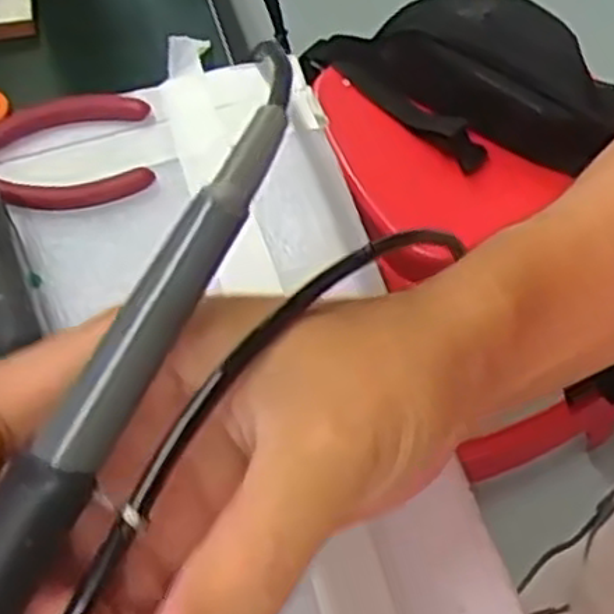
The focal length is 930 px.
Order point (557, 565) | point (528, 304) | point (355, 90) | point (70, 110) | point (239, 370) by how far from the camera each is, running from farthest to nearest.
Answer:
point (355, 90) → point (557, 565) → point (70, 110) → point (528, 304) → point (239, 370)

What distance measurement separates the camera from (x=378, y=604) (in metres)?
0.26

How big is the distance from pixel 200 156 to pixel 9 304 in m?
0.10

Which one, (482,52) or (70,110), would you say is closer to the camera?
(70,110)

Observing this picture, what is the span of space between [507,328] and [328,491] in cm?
8.8

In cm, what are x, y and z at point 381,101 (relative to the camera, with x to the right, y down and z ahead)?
(6.5, -17.9, 79.4)

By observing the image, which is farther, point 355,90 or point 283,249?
point 355,90

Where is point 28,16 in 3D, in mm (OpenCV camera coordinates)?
(-118, -124, 396)

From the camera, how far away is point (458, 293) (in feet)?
0.81

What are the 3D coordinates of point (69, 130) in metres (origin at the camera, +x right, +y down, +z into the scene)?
(-0.089, -0.067, 0.353)

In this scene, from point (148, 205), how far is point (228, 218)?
13.4 centimetres

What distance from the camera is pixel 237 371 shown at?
21.0 centimetres

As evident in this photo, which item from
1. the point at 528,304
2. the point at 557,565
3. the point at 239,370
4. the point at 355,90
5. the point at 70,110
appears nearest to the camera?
the point at 239,370

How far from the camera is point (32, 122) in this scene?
13.73 inches

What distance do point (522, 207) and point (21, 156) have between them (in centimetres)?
52.6

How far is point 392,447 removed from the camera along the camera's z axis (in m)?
0.21

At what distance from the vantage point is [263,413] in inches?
7.98

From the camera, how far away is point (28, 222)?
33.5 centimetres

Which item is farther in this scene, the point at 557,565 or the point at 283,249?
the point at 557,565

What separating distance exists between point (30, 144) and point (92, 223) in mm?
45

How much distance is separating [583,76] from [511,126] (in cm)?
7.1

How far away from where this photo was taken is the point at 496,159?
770mm

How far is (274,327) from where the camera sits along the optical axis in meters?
0.22
